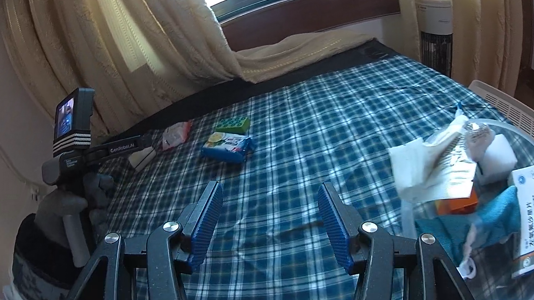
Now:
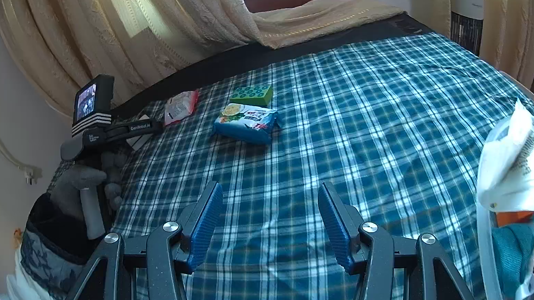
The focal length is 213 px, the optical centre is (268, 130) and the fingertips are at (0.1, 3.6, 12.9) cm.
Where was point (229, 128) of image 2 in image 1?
[214, 152]
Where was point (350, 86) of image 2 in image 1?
[312, 113]
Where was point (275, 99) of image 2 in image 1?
[251, 127]
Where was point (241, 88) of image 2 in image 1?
[225, 119]
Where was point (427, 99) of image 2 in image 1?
[377, 118]
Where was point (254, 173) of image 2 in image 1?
[231, 185]
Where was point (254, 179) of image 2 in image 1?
[231, 189]
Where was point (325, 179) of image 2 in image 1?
[283, 187]
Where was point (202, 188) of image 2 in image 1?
[192, 198]
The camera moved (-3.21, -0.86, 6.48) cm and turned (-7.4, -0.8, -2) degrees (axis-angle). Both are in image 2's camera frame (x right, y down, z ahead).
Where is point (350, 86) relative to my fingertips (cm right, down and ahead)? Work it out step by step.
In image 1: (312, 113)
Lens distortion: too large to triangulate
Depth by eye ≈ 26.4 cm
Right of the camera ≈ 10.9 cm
Down from the camera ≈ -5.9 cm
Offset = (right, down, depth) − fingertips = (10.9, -5.9, 26.4) − (0.1, 3.6, 12.9) = (10.8, -9.5, 13.5) cm
Would the fingertips close on that exact spot? no
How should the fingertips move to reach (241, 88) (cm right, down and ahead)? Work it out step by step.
In image 1: (225, 119)
Lens distortion: small
With the camera's turn undone = (225, 119) rotated by (7.4, 0.8, 2) degrees = (228, 90)
Disparity in x = 228 − 241 = -13 px
Pixels from centre = 228 − 268 = -40 px
Depth = (focal length × move right − pixels from centre × move ahead) ÷ disparity = (213 × (-3.21) − (-40) × 6.48) ÷ (-13) = (-683.73 − (-259.2)) ÷ (-13) = -424.53 ÷ (-13) = 32.7 cm
Right of the camera ≈ -4.3 cm
Down from the camera ≈ -6.6 cm
Offset = (right, down, depth) − fingertips = (-4.3, -6.6, 32.7) − (0.1, 3.6, 12.9) = (-4.4, -10.2, 19.8) cm
Would the fingertips close on that exact spot? no
